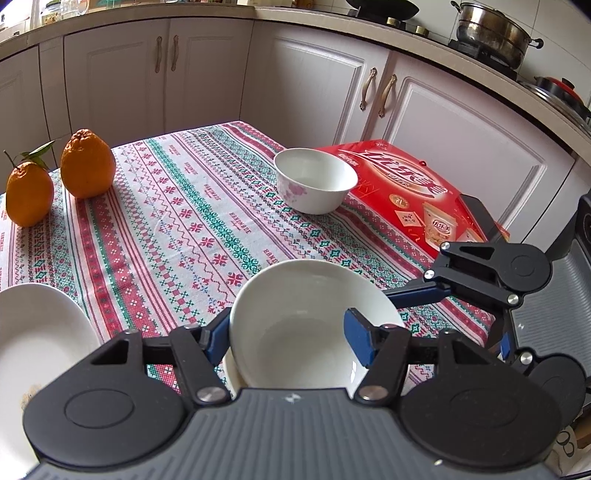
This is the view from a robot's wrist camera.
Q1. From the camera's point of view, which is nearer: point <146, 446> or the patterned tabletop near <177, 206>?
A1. point <146, 446>

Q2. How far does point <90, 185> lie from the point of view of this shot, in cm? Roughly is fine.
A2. about 27 cm

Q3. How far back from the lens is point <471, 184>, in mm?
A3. about 631 mm

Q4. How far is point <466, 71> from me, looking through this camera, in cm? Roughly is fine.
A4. about 46 cm

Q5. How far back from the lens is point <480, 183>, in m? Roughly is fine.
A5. about 0.61 m

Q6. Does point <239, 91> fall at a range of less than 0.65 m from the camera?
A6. no

